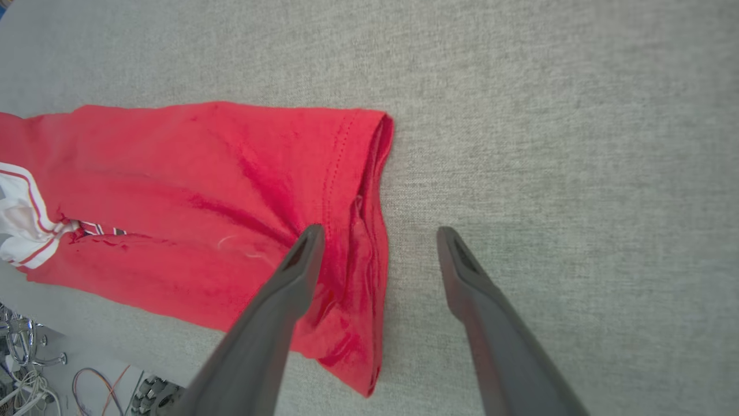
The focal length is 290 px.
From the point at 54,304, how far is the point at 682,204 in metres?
0.52

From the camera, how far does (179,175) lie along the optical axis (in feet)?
0.54

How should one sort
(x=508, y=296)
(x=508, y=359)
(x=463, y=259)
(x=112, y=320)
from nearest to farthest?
1. (x=508, y=359)
2. (x=463, y=259)
3. (x=508, y=296)
4. (x=112, y=320)

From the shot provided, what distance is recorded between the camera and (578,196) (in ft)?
0.34

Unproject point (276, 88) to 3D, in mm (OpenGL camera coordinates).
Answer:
(-48, 62, -149)

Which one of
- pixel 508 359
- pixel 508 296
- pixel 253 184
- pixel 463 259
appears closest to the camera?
pixel 508 359

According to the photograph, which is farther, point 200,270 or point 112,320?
point 112,320

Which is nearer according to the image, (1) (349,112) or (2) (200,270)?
(1) (349,112)

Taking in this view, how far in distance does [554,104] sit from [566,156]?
20mm

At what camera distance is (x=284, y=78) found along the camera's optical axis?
0.15 meters

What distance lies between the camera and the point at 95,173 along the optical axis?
0.21m

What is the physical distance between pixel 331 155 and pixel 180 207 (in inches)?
4.38

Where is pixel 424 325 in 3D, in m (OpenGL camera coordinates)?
(0.026, -0.054, -0.129)

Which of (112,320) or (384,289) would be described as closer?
(384,289)

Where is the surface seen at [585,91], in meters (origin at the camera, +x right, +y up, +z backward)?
(0.079, 0.042, -0.101)

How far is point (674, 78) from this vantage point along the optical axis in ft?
0.30

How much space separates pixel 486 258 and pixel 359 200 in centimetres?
5.9

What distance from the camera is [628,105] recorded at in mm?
96

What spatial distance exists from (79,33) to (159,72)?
0.14 metres

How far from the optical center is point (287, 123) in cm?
14.0

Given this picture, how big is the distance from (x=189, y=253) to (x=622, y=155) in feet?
0.73

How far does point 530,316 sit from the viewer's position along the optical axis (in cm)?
11.3

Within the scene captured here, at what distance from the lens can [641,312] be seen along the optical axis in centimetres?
9.9
